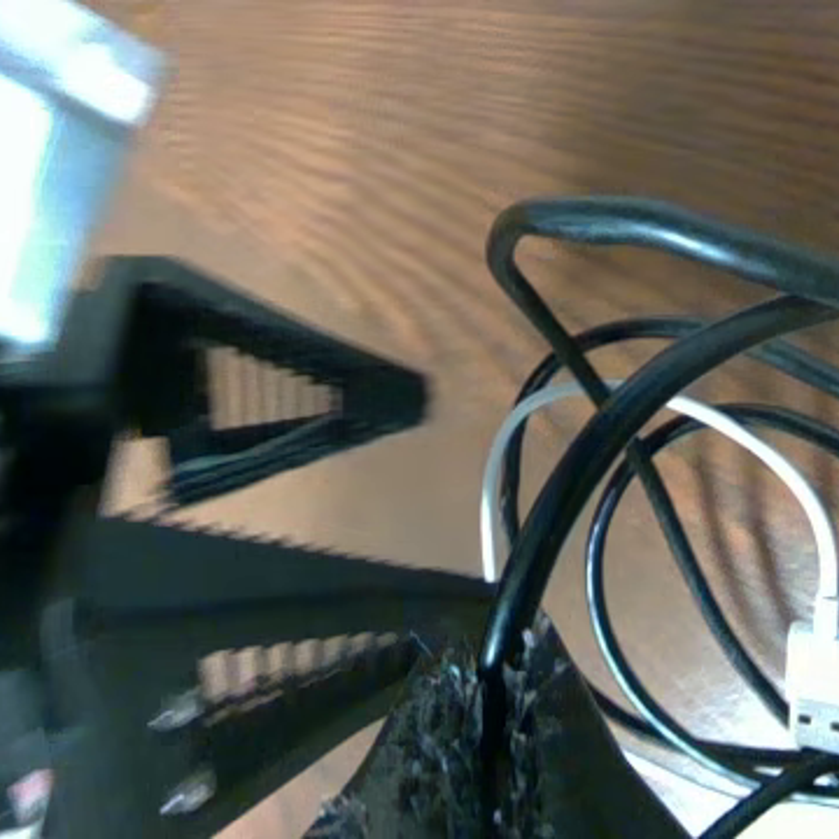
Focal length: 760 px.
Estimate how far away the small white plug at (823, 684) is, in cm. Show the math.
Real span ≈ 2.7 cm
Opposite edges: (818, 749), (828, 633)
Span in pixels = sqrt((828 - 818)^2 + (749 - 633)^2) = 116 px
Distance = focal length * real span / span in pixels = 760 * 2.7 / 116 = 17.7 cm
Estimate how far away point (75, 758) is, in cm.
10.7
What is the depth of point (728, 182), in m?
0.223
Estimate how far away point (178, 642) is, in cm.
10.5
